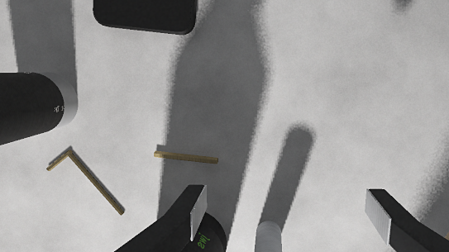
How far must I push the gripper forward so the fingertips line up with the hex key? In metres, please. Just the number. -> 0.079
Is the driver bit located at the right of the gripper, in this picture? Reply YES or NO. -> NO
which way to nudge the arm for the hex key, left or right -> left
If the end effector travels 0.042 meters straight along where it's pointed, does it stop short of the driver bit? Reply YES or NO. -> YES
